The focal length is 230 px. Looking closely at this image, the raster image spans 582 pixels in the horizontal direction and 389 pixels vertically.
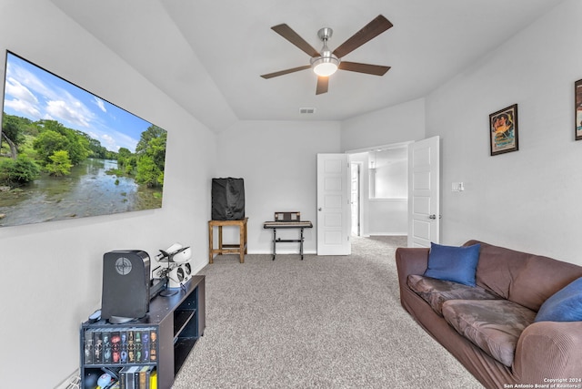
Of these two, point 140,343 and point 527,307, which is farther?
point 527,307

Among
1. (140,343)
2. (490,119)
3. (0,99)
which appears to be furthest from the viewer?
(490,119)

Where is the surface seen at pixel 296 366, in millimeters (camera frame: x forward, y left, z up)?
(1663, -43, -1258)

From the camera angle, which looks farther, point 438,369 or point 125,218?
point 125,218

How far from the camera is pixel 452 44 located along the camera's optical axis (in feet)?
7.58

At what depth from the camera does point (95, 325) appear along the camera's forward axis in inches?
52.6

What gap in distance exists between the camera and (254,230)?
15.4ft

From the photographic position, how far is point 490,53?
245 centimetres

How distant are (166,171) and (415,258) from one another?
2.98 metres

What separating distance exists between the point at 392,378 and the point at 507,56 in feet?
10.2

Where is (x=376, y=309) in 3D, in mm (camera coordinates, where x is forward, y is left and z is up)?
(2451, -917, -1236)

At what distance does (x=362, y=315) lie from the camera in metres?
2.33

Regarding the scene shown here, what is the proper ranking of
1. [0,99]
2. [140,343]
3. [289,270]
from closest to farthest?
[0,99]
[140,343]
[289,270]

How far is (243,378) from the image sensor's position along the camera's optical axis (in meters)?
1.56

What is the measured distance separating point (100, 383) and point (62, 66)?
76.7 inches

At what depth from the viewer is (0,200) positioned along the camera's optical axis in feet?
3.49

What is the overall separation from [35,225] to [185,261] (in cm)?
90

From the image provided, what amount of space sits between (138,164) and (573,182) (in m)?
3.58

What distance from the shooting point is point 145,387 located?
52.6 inches

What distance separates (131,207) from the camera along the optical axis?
2004mm

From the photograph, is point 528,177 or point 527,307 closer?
point 527,307

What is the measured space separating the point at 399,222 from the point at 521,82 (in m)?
4.99

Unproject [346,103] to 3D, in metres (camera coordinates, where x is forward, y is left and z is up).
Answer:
(3.81, -0.92, 1.53)
